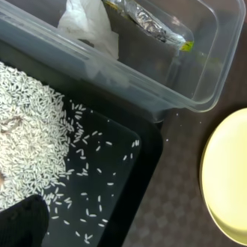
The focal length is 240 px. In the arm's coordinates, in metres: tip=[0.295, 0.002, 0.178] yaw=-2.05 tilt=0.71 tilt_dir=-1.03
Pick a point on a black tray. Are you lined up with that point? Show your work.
Black tray: at (116, 181)
Going straight down, the gripper lands at: (83, 172)
Offset right in the picture ≈ 0.036 m
Offset up in the picture ≈ -0.012 m
Picture right, in the arm's axes = (cos(yaw), sin(yaw)) = (cos(-2.05), sin(-2.05)) = (-0.461, -0.887)
Picture up, in the arm's axes = (-sin(yaw), cos(yaw)) = (0.887, -0.461)
Move = offset right × picture right + offset up × picture up = 0.036 × (-0.461, -0.887) + (-0.012) × (0.887, -0.461) = (-0.027, -0.026) m
New position = tip + move = (0.295, 0.002) + (-0.027, -0.026) = (0.268, -0.024) m
Distance to move = √((-0.027)² + (-0.026)²) = 0.037 m
Lined up (within 0.02 m)? 0.037 ≥ 0.02, so no
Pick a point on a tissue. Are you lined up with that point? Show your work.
Tissue: at (88, 22)
Going straight down, the gripper lands at: (83, 172)
Offset right in the picture ≈ -0.008 m, after correcting for the viewing angle (in raw pixels, the point is right of the landing spot)
Offset up in the picture ≈ 0.154 m
Picture right, in the arm's axes = (cos(yaw), sin(yaw)) = (cos(-2.05), sin(-2.05)) = (-0.461, -0.887)
Picture up, in the arm's axes = (-sin(yaw), cos(yaw)) = (0.887, -0.461)
Move = offset right × picture right + offset up × picture up = -0.008 × (-0.461, -0.887) + 0.154 × (0.887, -0.461) = (0.140, -0.064) m
New position = tip + move = (0.295, 0.002) + (0.140, -0.064) = (0.435, -0.062) m
Distance to move = √(0.140² + (-0.064)²) = 0.154 m
Lined up (within 0.02 m)? 0.154 ≥ 0.02, so no
